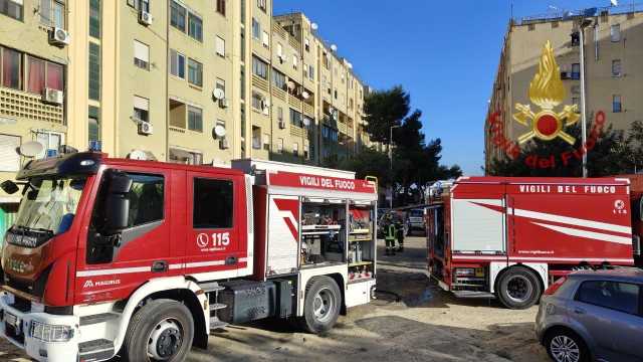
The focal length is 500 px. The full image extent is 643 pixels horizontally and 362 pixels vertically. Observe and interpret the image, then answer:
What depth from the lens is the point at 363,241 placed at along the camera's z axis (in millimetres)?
10133

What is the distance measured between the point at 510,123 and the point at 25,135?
34.6 metres

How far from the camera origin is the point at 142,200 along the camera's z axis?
604cm

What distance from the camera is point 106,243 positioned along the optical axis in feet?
18.2

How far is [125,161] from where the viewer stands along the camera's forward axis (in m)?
5.89

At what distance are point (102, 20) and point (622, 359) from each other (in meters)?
19.9

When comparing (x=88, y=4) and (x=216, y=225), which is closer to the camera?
(x=216, y=225)

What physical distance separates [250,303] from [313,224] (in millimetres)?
2130

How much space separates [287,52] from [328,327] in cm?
3446

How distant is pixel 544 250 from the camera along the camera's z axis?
10.8 m

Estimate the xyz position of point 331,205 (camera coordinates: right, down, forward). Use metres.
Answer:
(0.18, 0.46, 9.39)

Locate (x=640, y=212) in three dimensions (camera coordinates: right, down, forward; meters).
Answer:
(7.18, 0.71, 11.23)

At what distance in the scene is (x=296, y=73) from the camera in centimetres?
4275

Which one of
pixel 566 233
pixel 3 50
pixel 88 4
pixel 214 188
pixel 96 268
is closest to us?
pixel 96 268

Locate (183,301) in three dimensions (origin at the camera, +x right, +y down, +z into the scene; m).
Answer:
(-1.80, 1.57, 6.50)

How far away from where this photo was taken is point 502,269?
10719 millimetres

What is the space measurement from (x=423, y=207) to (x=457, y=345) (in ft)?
16.8

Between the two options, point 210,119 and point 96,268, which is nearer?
point 96,268

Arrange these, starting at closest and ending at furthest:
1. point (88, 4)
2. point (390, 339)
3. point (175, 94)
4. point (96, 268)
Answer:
point (96, 268) → point (390, 339) → point (88, 4) → point (175, 94)

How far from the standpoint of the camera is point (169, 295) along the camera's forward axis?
6402 millimetres

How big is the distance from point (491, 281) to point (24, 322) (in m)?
8.67

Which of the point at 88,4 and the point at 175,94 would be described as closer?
the point at 88,4

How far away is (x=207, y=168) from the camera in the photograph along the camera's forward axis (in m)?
6.98
